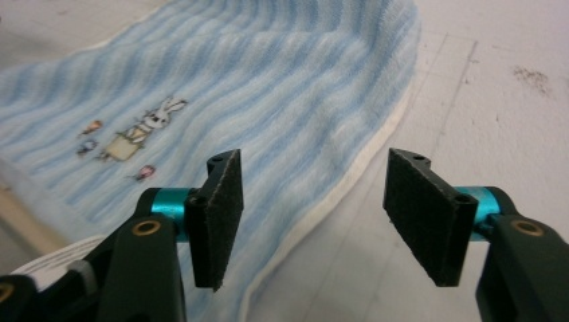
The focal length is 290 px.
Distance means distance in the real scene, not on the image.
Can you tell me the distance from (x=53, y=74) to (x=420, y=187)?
0.886ft

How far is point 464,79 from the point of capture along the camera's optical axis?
0.180m

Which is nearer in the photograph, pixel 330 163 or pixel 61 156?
pixel 330 163

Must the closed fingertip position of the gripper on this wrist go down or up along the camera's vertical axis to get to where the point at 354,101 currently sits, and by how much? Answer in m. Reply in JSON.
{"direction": "up", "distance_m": 0.045}

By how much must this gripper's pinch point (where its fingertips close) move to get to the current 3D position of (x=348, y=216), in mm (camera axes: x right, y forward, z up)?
(21, 21, -17)

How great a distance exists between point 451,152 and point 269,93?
111mm

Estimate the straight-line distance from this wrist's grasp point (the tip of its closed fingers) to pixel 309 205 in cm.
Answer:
2.7

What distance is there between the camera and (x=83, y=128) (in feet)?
0.613

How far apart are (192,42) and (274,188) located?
15.7 centimetres

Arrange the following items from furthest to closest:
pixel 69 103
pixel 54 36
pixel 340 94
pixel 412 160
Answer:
pixel 54 36 → pixel 69 103 → pixel 340 94 → pixel 412 160

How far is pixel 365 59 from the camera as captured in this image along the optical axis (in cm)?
19.9

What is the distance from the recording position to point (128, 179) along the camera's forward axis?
15.8 centimetres

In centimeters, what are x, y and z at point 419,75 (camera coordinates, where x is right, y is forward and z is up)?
(8.7, 18.6, 5.5)

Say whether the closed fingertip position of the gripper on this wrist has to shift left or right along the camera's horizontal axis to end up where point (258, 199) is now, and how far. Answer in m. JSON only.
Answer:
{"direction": "left", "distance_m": 0.021}

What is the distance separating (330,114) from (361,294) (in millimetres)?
99

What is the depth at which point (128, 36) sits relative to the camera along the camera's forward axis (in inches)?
9.88

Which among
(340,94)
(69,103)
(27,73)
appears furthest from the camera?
(27,73)

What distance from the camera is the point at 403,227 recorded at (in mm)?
90

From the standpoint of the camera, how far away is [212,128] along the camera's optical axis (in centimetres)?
17.4

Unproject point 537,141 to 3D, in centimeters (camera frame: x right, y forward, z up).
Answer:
(13.0, 14.8, 1.0)

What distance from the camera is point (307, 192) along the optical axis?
141mm

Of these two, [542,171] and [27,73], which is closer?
[542,171]

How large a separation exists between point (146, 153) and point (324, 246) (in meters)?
0.113

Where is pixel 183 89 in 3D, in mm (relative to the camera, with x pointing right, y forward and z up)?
(-69, 200, 50)

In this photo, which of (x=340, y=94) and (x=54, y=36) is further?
(x=54, y=36)

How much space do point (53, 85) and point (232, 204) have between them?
0.214 meters

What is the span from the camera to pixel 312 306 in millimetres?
112
